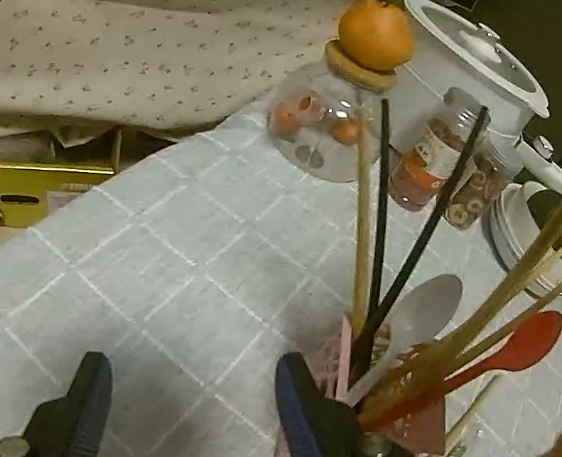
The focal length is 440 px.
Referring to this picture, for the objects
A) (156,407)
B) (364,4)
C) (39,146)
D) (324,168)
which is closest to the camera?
(156,407)

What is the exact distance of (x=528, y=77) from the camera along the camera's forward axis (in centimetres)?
53.1

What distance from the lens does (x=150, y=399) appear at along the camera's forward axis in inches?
10.55

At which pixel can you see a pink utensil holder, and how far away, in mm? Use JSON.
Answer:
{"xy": [414, 423], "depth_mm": 250}

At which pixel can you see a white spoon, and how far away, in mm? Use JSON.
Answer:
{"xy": [421, 310], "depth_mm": 246}

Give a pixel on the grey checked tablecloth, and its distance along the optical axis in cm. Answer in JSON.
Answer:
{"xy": [141, 306], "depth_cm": 30.8}

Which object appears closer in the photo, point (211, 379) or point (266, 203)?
point (211, 379)

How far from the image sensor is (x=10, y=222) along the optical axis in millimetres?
555

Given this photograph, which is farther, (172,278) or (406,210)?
(406,210)

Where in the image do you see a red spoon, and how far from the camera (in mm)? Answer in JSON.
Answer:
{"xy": [514, 349], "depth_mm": 208}

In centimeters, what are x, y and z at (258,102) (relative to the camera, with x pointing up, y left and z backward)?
(15.8, 2.4, -53.4)

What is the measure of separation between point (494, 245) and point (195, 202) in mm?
403

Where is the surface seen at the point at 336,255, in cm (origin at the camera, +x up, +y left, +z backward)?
(-2.5, -5.4, -41.8)

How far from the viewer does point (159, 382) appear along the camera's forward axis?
10.95 inches

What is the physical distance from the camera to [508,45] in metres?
0.785

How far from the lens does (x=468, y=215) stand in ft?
1.694

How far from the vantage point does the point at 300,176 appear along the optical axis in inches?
18.53

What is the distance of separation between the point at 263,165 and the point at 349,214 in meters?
0.103

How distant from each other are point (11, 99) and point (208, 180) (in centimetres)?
30.1

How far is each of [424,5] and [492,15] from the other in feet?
1.345

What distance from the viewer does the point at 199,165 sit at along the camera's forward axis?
423 mm
